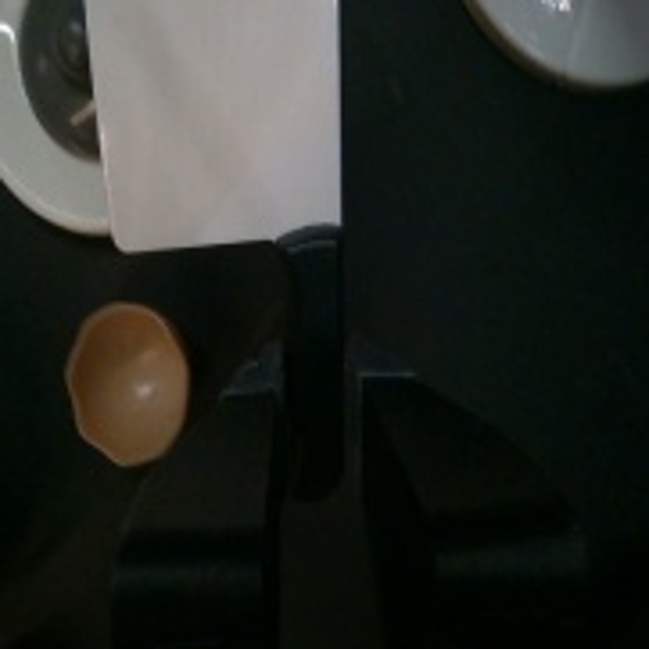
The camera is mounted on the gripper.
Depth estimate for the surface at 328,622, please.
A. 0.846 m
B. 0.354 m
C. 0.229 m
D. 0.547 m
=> C
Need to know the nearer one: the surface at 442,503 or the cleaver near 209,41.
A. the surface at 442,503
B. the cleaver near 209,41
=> A
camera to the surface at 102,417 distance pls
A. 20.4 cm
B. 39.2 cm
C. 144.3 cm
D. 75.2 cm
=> A
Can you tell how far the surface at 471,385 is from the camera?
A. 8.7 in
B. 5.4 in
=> A
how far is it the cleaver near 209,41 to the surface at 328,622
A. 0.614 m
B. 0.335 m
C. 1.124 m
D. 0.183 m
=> D
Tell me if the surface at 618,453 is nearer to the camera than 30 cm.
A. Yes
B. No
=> A
